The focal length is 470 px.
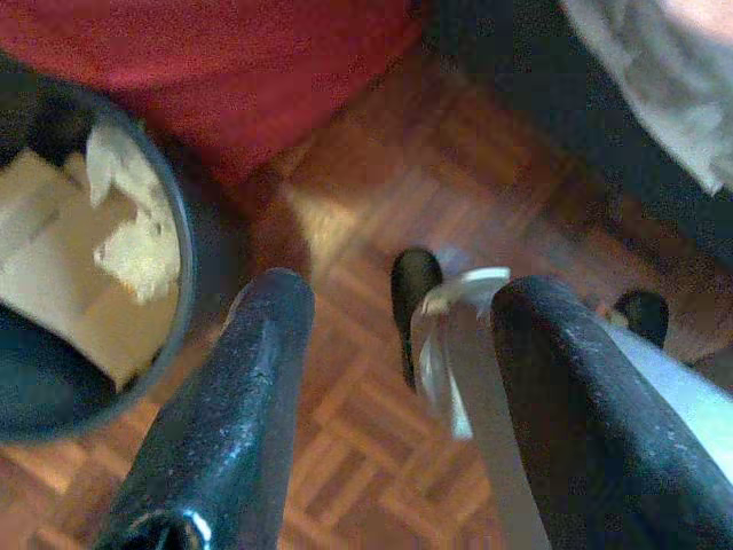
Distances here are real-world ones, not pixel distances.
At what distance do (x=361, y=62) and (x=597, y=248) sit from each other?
386mm

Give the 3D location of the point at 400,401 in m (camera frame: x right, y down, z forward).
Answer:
(0.046, 0.177, 0.636)

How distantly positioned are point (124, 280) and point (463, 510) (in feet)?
1.75

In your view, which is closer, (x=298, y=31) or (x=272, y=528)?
(x=272, y=528)

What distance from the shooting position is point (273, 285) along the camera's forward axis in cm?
9.0

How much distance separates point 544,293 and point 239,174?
539 mm

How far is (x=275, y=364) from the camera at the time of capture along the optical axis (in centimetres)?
6.7

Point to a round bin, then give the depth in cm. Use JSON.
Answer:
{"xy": [173, 332], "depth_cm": 35.1}

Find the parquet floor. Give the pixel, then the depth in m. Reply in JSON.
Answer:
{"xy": [345, 425], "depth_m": 0.639}

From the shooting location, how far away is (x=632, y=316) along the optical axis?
1.984ft

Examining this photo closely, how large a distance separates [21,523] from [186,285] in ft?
1.98

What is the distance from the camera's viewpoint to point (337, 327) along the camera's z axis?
0.63 meters

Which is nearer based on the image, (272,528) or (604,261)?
(272,528)

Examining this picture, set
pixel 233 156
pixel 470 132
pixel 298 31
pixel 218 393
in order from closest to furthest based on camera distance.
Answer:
pixel 218 393 < pixel 298 31 < pixel 233 156 < pixel 470 132

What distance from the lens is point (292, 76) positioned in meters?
0.46

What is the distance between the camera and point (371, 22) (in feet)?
1.56

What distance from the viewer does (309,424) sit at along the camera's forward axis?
64.3 centimetres

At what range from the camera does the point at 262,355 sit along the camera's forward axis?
0.218 feet

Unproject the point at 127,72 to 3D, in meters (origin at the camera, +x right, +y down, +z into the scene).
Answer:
(-0.176, -0.148, 0.340)
